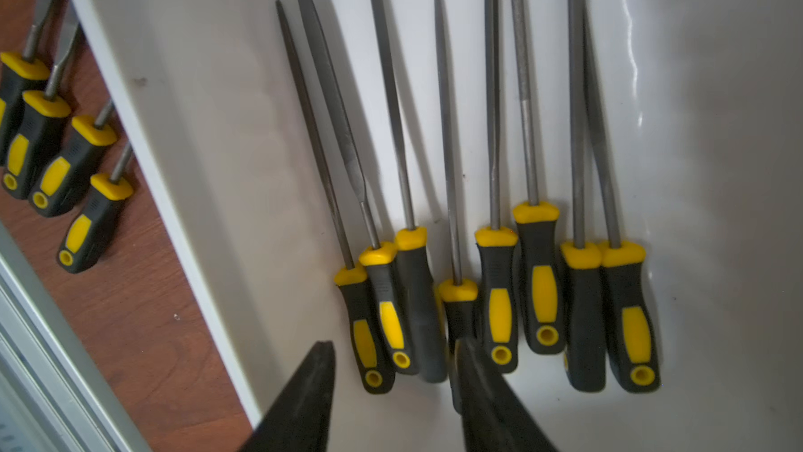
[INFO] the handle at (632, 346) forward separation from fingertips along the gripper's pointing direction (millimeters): 19
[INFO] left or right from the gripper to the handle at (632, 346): right
